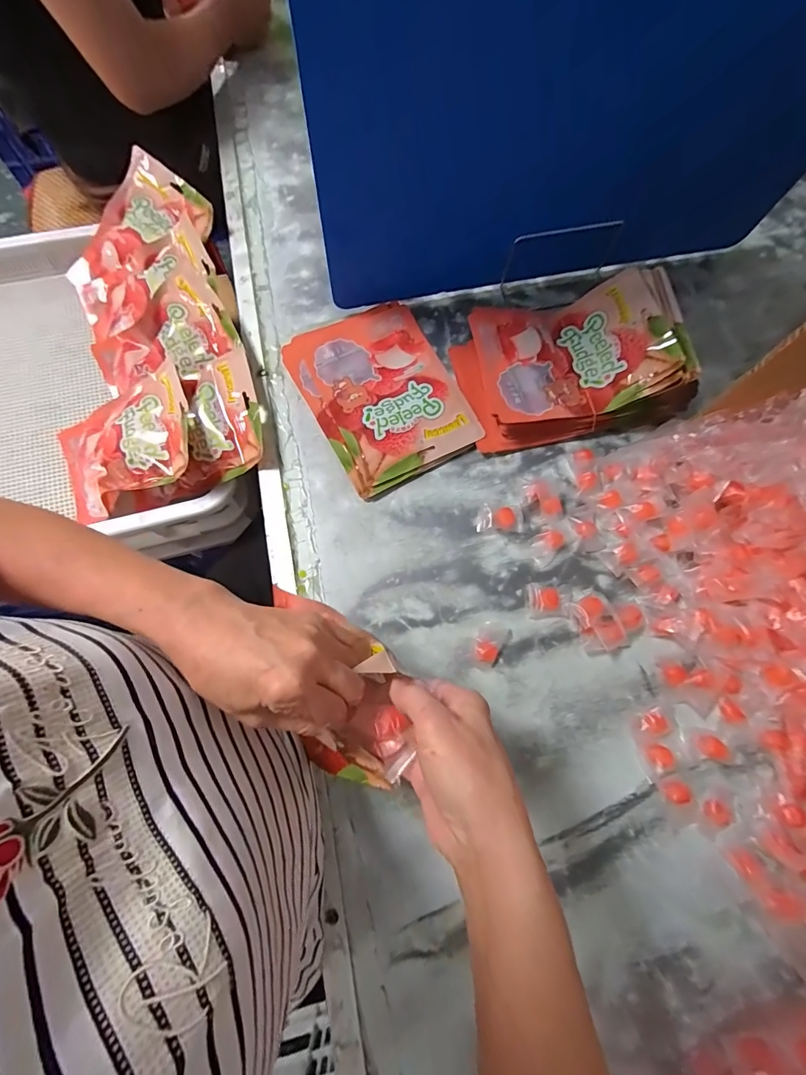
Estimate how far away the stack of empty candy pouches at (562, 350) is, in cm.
49.3
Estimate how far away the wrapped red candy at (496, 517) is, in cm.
47.2
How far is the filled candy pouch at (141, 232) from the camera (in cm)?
59.6
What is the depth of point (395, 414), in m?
0.506
